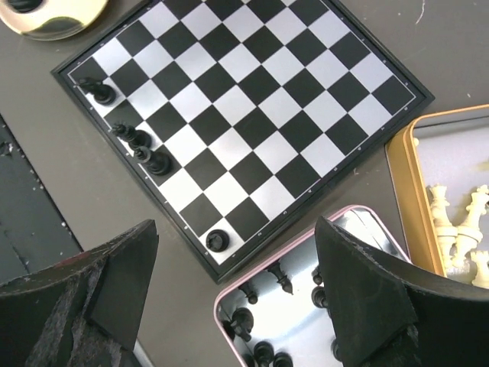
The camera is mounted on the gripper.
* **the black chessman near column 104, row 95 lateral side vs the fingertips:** left
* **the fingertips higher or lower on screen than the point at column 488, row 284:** higher
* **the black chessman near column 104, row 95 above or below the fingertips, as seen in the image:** above
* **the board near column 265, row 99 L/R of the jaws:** right
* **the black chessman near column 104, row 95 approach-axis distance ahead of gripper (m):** 0.21
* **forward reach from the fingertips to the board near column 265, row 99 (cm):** 21
